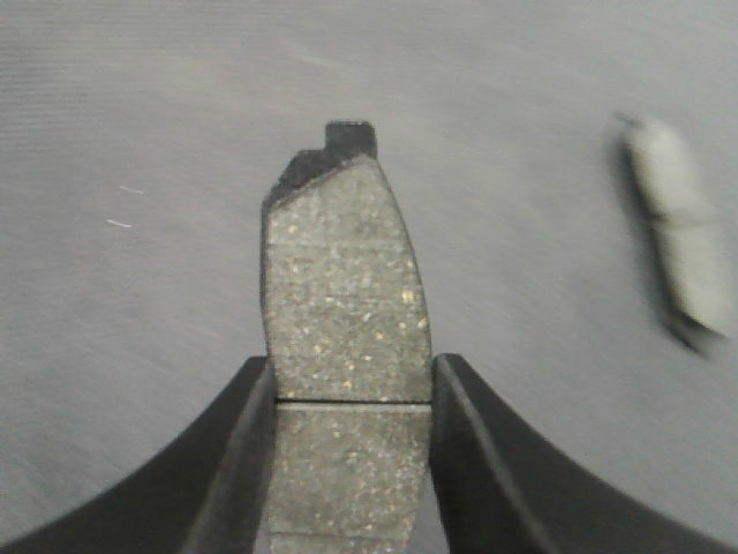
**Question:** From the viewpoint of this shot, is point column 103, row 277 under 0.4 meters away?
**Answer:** yes

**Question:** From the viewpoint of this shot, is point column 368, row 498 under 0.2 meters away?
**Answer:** yes

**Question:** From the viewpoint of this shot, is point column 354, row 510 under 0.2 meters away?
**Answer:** yes

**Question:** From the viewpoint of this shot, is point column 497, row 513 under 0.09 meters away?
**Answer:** yes

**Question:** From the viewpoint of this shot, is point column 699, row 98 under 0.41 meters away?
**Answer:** yes

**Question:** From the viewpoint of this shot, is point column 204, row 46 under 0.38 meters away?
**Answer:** yes

